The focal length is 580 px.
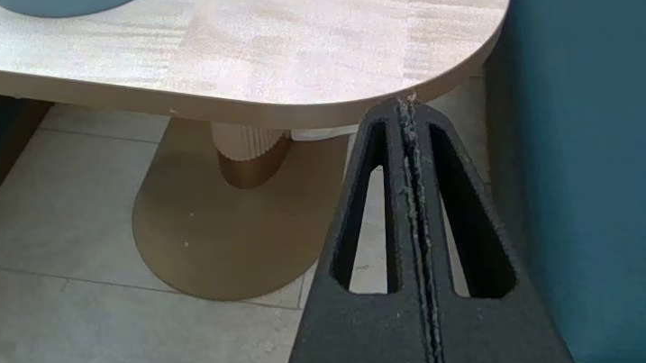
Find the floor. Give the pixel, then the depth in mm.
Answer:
(86, 322), 1006 mm

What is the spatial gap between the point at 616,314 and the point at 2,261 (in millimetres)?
1020

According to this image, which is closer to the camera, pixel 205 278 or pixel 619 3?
pixel 619 3

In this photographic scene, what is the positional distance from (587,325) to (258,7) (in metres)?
0.430

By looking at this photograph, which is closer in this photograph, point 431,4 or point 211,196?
point 431,4

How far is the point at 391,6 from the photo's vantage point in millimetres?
340

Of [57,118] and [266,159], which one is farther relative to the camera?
[57,118]

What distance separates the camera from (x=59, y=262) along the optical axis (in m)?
1.075

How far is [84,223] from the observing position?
1.122 meters

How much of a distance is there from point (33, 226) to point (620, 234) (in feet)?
3.324

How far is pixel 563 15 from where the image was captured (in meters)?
0.821

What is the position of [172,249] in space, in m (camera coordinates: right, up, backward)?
(-0.271, -0.122, -1.058)

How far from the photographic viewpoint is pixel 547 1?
0.839 m

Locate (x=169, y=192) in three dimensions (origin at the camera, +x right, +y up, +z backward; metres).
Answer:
(-0.297, -0.020, -1.132)

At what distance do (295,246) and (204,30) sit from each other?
749mm

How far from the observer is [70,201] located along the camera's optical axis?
115.5 cm

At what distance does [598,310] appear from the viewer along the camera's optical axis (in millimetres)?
548

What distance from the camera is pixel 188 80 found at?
0.305 m
